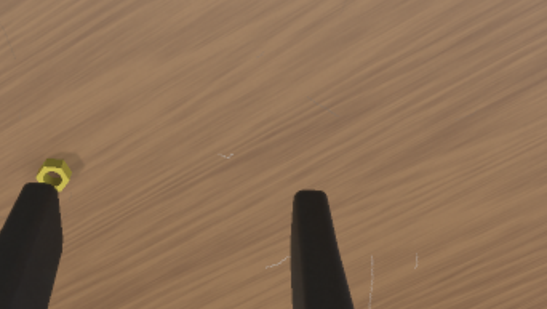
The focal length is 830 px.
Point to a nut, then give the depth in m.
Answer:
[58, 168], 0.269 m

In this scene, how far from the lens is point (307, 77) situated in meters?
0.259

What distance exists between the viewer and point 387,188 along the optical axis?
11.23 inches

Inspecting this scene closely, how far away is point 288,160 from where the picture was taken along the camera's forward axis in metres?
0.277

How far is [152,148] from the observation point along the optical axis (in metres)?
0.272

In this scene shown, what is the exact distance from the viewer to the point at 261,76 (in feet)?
0.847
